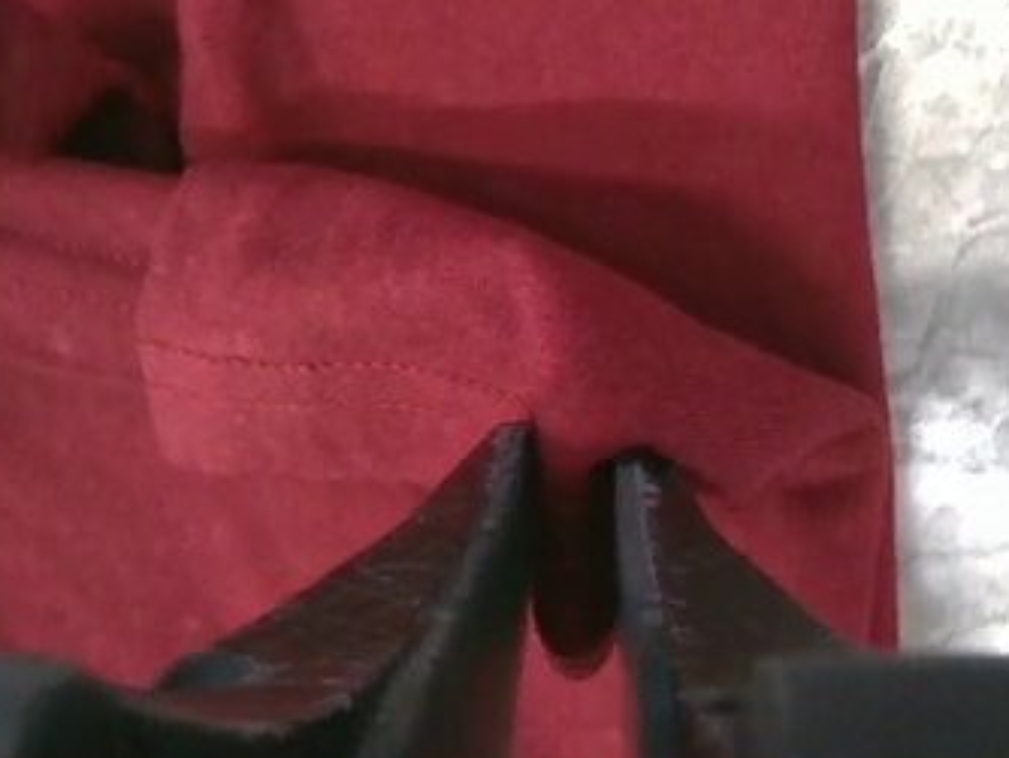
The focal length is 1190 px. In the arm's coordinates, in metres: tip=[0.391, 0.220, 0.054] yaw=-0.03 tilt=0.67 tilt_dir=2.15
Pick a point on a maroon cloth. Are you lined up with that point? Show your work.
Maroon cloth: at (264, 40)
Spot straight below the gripper: (571, 455)
Gap right in the image ≈ -0.063 m
Gap up in the image ≈ 0.045 m
Image right, in the arm's axes = (cos(yaw), sin(yaw)) = (cos(-0.03), sin(-0.03)) = (1.000, -0.030)
Image up, in the arm's axes = (-sin(yaw), cos(yaw)) = (0.030, 1.000)
Move = gap right × image right + gap up × image up = -0.063 × (1.000, -0.030) + 0.045 × (0.030, 1.000) = (-0.062, 0.047) m
New position = tip + move = (0.391, 0.220) + (-0.062, 0.047) = (0.329, 0.267) m
Distance to move = √((-0.062)² + 0.047²) = 0.078 m
Lined up (within 0.02 m)? 0.078 ≥ 0.02, so no
